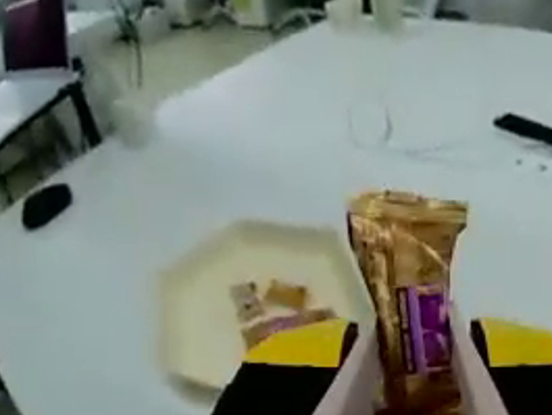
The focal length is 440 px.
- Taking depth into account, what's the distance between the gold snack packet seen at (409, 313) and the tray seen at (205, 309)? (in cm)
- 34.2 centimeters
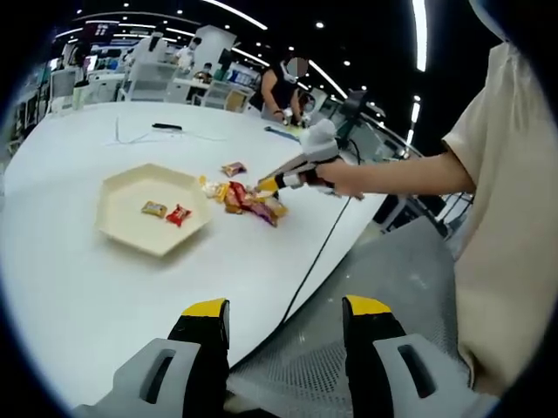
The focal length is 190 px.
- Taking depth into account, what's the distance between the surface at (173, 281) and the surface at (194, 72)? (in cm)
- 445.6 centimeters
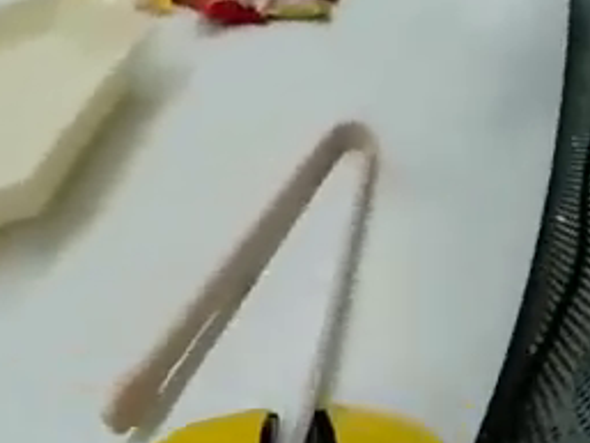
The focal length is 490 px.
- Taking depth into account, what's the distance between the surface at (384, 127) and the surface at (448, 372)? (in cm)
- 11.3 centimeters
